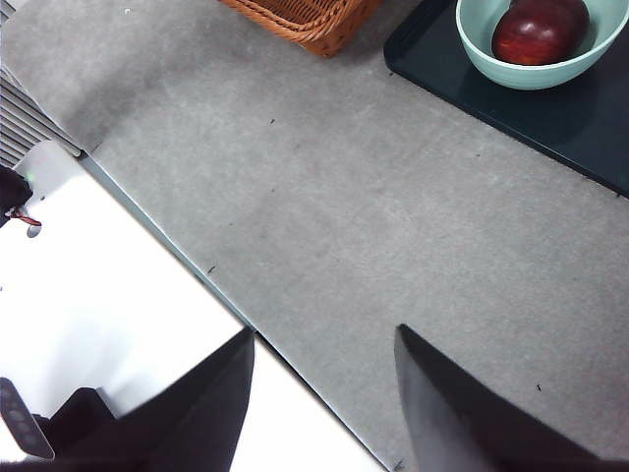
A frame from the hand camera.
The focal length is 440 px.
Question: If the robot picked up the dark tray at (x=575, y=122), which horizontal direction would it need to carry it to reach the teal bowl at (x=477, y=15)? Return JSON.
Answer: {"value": "left"}

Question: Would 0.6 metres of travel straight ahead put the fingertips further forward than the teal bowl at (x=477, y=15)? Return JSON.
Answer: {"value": true}

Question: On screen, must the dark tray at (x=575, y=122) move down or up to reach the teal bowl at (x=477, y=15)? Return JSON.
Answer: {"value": "up"}

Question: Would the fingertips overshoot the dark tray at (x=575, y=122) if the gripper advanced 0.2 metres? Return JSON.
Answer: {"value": false}

